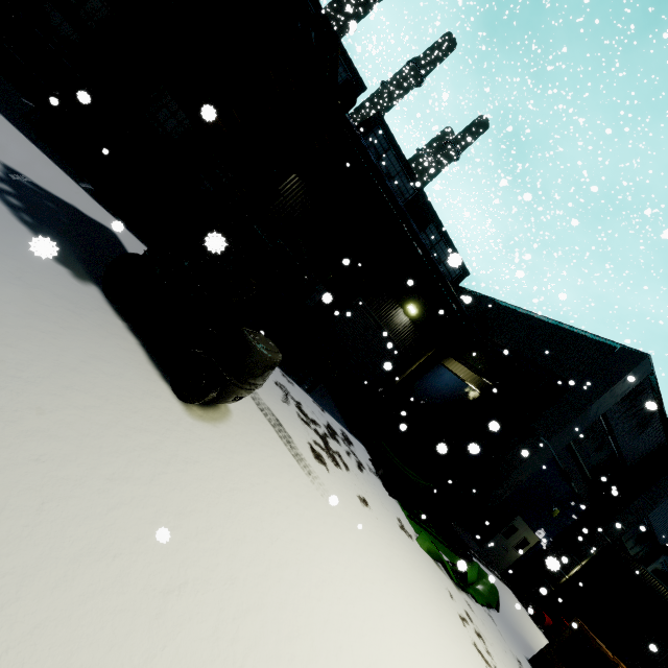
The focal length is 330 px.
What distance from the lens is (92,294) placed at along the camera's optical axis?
4.25 meters

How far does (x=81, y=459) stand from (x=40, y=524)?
0.56 m

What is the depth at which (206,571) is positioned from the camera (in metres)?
2.65

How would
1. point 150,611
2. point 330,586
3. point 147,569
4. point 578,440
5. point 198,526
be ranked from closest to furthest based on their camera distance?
point 150,611 < point 147,569 < point 198,526 < point 330,586 < point 578,440

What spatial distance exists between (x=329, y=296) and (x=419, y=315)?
12834 mm

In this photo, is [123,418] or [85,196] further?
[85,196]

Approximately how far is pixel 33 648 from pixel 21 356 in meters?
2.03

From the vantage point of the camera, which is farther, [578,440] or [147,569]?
[578,440]

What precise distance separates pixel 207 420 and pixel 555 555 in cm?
1899

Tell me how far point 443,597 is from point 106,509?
24.2ft

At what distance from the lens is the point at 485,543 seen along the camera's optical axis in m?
14.4

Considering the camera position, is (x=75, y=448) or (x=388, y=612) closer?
(x=75, y=448)

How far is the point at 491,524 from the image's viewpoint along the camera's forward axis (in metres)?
13.6

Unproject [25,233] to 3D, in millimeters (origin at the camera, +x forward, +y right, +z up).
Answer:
(4027, -3719, 1214)

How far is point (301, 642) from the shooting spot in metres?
2.92

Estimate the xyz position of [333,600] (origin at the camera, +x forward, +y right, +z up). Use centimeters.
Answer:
(373, -1, -298)

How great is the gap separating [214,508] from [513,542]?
55.3 ft

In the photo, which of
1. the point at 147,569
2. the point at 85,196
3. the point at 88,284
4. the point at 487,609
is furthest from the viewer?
the point at 487,609

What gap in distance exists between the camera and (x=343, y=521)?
560 cm

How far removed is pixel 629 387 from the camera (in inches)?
508

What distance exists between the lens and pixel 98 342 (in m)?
3.64

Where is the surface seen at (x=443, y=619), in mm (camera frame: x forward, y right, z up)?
(6078, 1985, -5195)

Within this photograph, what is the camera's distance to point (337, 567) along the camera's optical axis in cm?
433
